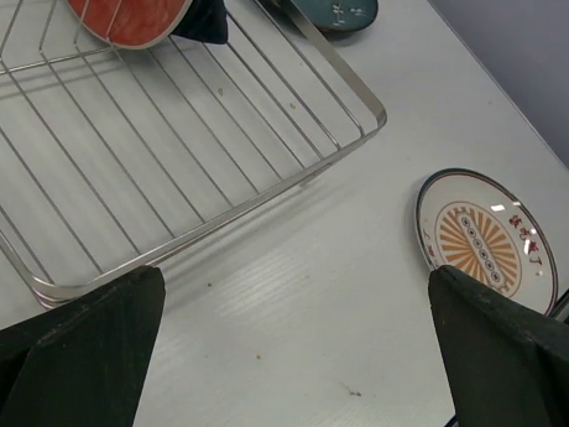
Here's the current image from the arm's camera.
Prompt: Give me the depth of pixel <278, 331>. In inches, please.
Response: 15.6

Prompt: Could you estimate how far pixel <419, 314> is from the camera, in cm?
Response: 46.0

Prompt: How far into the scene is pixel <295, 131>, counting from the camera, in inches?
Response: 20.1

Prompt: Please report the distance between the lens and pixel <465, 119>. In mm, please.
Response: 654

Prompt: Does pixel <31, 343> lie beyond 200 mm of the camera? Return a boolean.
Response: False

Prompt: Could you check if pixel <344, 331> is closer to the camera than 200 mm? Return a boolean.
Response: False

